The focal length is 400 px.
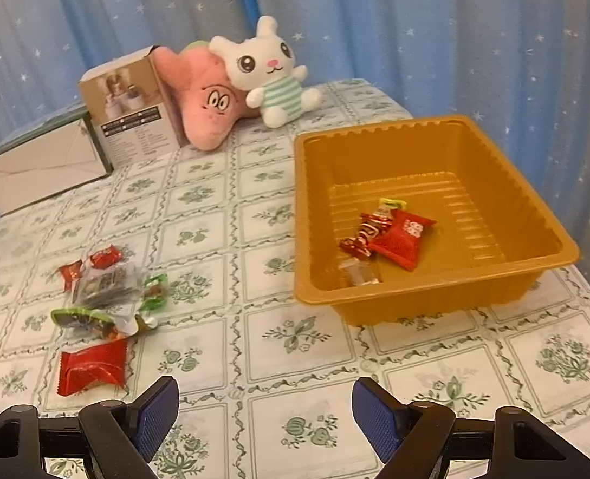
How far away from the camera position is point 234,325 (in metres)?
0.343

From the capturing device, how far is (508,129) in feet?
2.773

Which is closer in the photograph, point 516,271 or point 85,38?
point 516,271

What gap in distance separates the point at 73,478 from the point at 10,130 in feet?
3.767

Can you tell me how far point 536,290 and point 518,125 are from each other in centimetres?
71.9

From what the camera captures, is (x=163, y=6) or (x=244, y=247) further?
(x=163, y=6)

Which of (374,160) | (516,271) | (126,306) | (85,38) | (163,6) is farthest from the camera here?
(85,38)

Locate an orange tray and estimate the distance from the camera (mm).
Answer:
[424,293], 275 mm

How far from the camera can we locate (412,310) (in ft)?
0.982

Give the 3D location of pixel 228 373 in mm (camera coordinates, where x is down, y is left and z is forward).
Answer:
(105, 52, 304)

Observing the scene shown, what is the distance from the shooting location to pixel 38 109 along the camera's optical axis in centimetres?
92.2

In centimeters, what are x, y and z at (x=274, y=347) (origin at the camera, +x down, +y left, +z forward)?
(8.6, 1.6, 31.6)

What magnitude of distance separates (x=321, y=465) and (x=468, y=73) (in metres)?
0.875

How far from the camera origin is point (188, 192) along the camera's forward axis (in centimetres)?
54.0

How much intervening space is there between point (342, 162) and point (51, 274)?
39.8 centimetres

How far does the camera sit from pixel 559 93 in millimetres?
811

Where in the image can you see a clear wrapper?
(357,272)

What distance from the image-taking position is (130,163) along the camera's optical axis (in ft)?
2.237

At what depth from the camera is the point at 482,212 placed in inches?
15.48
